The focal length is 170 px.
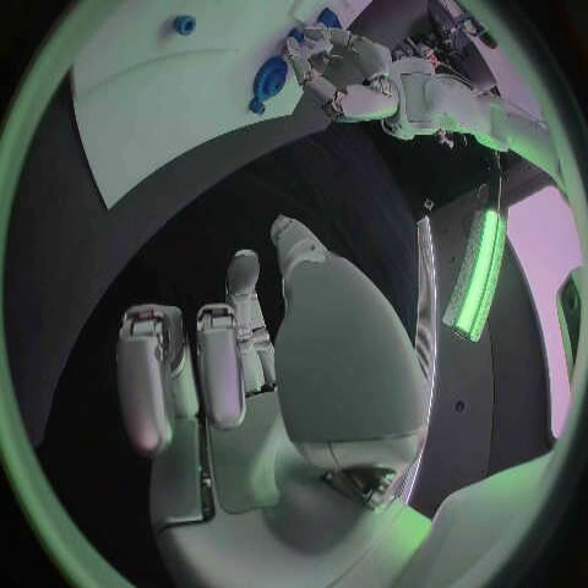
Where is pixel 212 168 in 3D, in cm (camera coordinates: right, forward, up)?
(-14.1, 24.5, 17.9)

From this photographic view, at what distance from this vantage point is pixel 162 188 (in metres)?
0.168

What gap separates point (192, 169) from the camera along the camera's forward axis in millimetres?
201

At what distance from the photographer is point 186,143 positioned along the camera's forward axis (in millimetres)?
152

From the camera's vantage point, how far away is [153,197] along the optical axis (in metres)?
0.164

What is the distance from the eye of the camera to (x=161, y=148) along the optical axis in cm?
12.1

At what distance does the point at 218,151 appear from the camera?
22.4cm

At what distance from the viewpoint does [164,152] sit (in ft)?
0.426

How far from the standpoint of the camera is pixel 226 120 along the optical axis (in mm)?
178

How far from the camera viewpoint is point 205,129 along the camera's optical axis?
159mm
